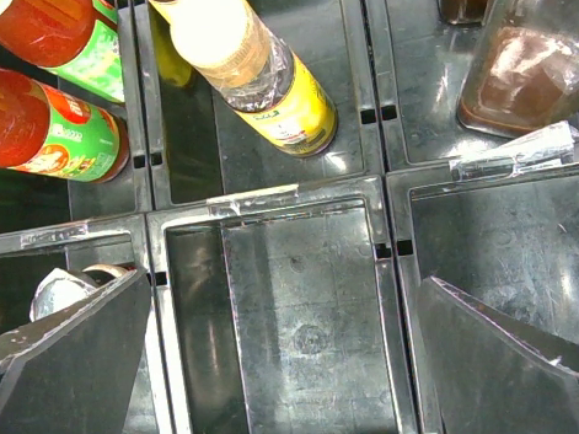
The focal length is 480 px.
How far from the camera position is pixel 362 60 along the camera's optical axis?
0.230 meters

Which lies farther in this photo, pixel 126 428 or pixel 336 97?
pixel 126 428

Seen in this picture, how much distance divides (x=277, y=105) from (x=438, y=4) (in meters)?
0.150

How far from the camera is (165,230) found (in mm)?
243

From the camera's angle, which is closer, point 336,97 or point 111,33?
point 111,33

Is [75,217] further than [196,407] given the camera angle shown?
Yes

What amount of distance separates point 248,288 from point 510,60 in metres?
0.197

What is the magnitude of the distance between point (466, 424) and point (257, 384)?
220mm

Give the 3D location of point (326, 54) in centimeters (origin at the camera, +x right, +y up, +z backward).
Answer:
(2.4, 10.4, -31.2)

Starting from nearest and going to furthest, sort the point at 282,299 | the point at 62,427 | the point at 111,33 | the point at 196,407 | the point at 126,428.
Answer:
the point at 62,427 → the point at 196,407 → the point at 111,33 → the point at 282,299 → the point at 126,428

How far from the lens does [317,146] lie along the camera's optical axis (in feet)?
0.957

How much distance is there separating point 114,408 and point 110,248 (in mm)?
233

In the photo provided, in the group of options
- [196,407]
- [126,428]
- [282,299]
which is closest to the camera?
[196,407]

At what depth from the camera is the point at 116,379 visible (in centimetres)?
12.2

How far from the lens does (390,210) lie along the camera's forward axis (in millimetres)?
218

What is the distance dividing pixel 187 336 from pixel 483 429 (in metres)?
0.179

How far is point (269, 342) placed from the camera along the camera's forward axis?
0.308 meters

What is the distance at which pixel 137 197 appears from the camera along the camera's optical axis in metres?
0.254

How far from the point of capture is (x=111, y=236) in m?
0.254

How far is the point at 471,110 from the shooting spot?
10.34 inches

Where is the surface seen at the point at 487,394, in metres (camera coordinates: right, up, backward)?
(0.040, -0.035, -0.095)

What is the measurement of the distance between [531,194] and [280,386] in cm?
19.1

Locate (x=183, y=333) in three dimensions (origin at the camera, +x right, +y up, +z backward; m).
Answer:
(-0.055, -0.060, -0.247)
